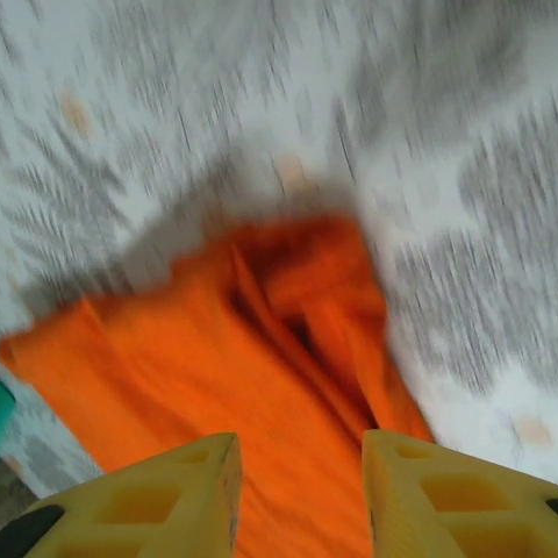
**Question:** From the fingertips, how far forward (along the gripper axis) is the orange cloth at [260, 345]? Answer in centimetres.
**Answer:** 6.6 centimetres

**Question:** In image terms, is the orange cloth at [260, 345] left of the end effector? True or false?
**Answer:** True

